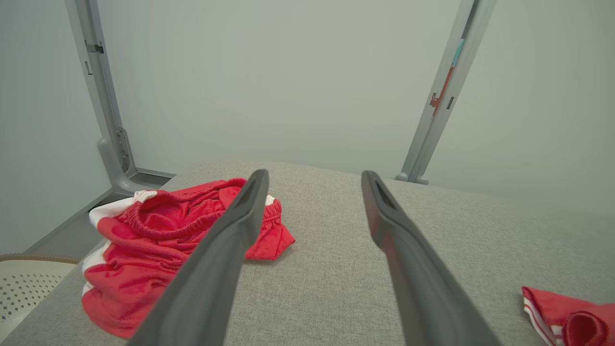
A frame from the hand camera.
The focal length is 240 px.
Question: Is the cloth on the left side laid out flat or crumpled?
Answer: Crumpled

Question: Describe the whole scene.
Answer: Two dark gripper fingers extend over a grey, fabric-like surface. A crumpled red and white cloth item lies on the left near a pale perforated container, and another piece of red and white fabric is at the lower right edge. Behind the surface are pale panels and metal frame posts.

Question: Tell me if pixel (303, 68) is beyond 120 cm from the camera. (Y/N)
Answer: N

Question: As seen in the photo, which lies farther from the camera: the point located at (158, 240) or pixel (221, 179)?
Answer: pixel (221, 179)

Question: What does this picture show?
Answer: A gripper's two dark fingers reach over a grey surface with red and white fabric items on the left and at the lower right.

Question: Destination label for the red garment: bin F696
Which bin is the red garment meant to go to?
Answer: Bin F696

